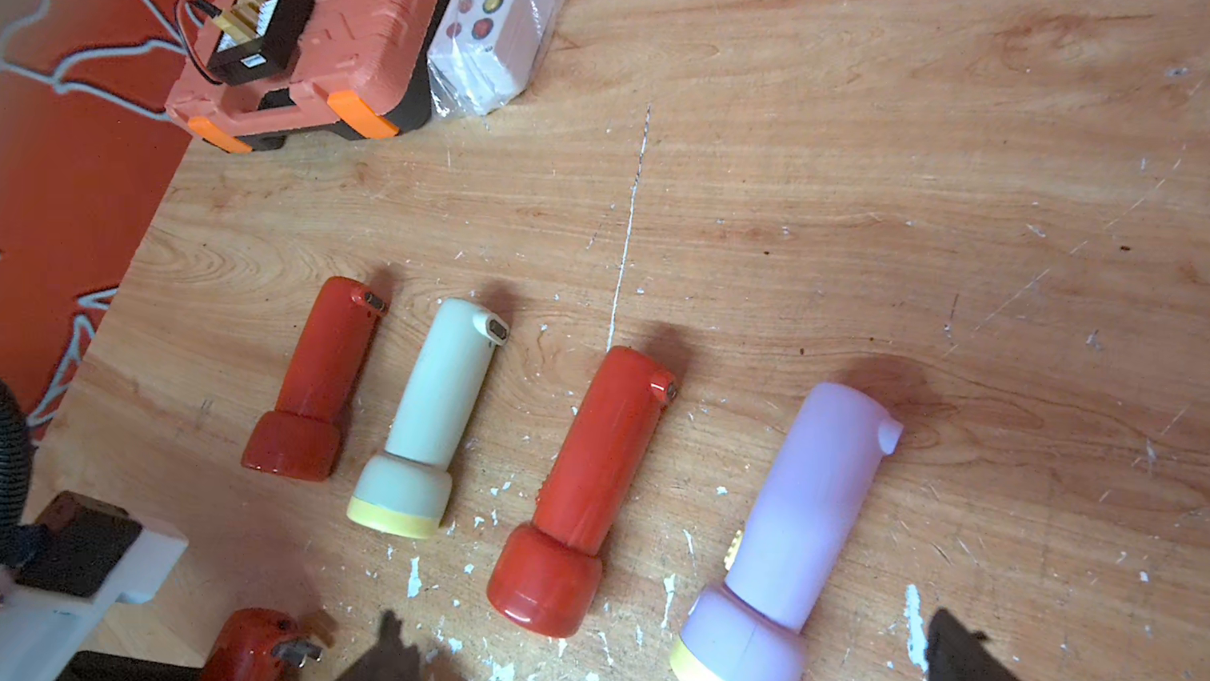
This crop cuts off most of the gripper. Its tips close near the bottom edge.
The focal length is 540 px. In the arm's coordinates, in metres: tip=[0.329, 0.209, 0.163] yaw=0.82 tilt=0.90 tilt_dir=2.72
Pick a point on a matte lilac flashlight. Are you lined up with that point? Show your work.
Matte lilac flashlight: at (813, 503)
Where the gripper would land, going straight down: (793, 619)
Gap right in the picture ≈ 0.011 m
Gap up in the picture ≈ 0.039 m
Picture right, in the arm's axes = (cos(yaw), sin(yaw)) = (cos(0.82), sin(0.82)) = (0.682, 0.731)
Picture up, in the arm's axes = (-sin(yaw), cos(yaw)) = (-0.731, 0.682)
Move = gap right × picture right + gap up × picture up = 0.011 × (0.682, 0.731) + 0.039 × (-0.731, 0.682) = (-0.021, 0.035) m
Goal = tip + move = (0.329, 0.209) + (-0.021, 0.035) = (0.308, 0.244) m
Distance to move = √((-0.021)² + 0.035²) = 0.041 m
Lined up (within 0.02 m)? 0.041 ≥ 0.02, so no
